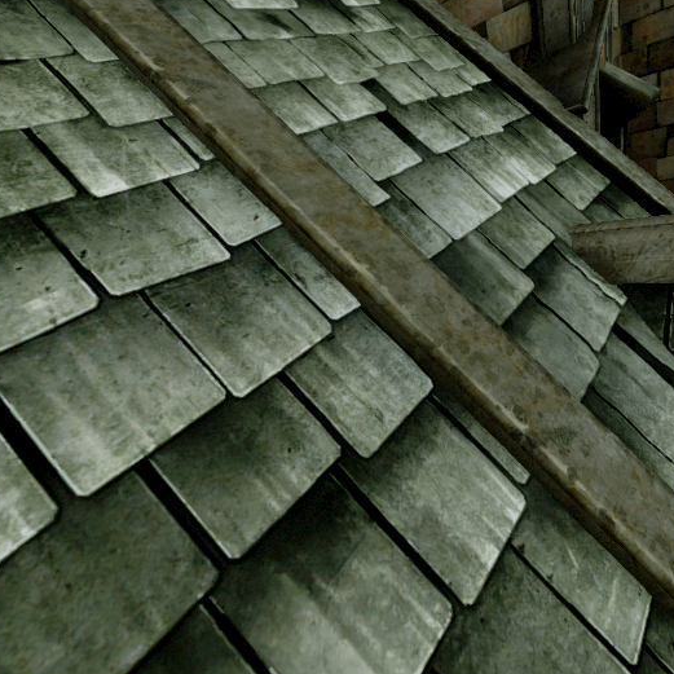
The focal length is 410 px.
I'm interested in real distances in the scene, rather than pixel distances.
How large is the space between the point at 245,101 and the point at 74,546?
109 inches

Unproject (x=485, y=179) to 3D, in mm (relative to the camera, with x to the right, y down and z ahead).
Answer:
(1337, -1406, 3783)

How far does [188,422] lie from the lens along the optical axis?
1.74 meters

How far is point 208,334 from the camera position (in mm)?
1987

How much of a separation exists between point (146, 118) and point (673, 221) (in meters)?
3.84

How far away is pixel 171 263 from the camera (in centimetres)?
212

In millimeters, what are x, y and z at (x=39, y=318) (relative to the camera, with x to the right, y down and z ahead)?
(-1248, -72, 1741)

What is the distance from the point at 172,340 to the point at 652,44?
9475 millimetres

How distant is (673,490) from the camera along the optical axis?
2.35 metres

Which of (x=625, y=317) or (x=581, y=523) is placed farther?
(x=625, y=317)

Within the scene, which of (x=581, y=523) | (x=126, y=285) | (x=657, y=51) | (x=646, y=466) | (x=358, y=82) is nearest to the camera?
(x=126, y=285)

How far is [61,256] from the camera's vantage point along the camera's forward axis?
193 cm

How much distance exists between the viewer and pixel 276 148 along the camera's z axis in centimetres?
274

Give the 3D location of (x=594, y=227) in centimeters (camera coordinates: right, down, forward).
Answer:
(224, -95, 364)

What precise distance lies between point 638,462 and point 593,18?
5.81 meters

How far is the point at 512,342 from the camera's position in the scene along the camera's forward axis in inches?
100

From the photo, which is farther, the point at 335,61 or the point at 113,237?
the point at 335,61

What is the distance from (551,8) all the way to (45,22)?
5.75m

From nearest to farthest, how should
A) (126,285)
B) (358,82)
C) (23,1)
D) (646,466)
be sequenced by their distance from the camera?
1. (126,285)
2. (646,466)
3. (23,1)
4. (358,82)

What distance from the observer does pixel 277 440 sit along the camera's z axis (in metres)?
1.82

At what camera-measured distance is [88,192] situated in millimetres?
2168

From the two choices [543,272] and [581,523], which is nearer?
[581,523]

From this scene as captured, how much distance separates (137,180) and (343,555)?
2195 mm
